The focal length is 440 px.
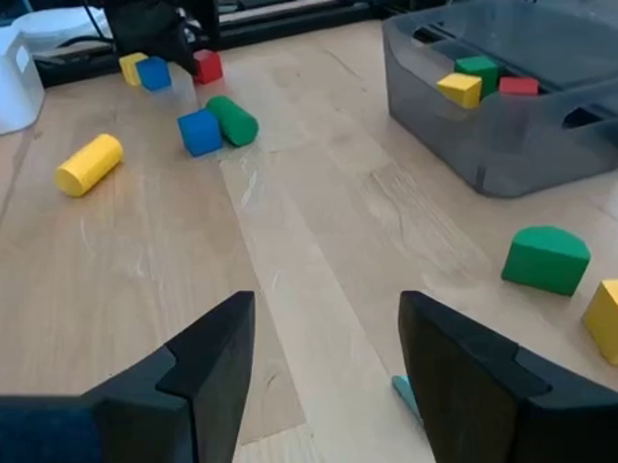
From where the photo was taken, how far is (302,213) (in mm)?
330

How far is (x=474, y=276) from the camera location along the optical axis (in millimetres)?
271

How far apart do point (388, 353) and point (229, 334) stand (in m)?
0.173

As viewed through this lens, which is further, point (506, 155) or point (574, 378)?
point (506, 155)

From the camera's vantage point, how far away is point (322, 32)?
0.654 meters

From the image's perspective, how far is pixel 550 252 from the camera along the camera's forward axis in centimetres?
24.3

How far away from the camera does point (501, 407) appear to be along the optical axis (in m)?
0.064

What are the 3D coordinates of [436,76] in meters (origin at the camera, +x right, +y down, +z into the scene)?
(0.141, -0.173, 0.491)

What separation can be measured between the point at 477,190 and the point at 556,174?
0.054 metres

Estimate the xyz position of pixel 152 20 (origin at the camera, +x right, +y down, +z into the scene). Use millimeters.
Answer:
(-157, -212, 428)

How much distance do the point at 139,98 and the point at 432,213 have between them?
39.0 centimetres

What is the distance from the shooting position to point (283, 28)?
648mm

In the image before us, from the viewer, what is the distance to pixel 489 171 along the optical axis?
0.313 m

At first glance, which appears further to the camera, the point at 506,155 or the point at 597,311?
the point at 506,155

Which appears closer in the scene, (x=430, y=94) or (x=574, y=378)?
(x=574, y=378)

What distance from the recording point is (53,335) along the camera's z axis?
25.7cm

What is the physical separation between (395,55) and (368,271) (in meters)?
0.209

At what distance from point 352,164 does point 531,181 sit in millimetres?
136

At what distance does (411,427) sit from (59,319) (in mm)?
217

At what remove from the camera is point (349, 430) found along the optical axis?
0.672 ft

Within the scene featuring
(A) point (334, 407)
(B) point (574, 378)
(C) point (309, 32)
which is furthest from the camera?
(C) point (309, 32)

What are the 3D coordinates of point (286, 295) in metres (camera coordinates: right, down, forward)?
(-0.015, 0.040, 0.270)

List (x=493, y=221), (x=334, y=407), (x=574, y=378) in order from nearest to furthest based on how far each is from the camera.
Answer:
(x=574, y=378), (x=334, y=407), (x=493, y=221)
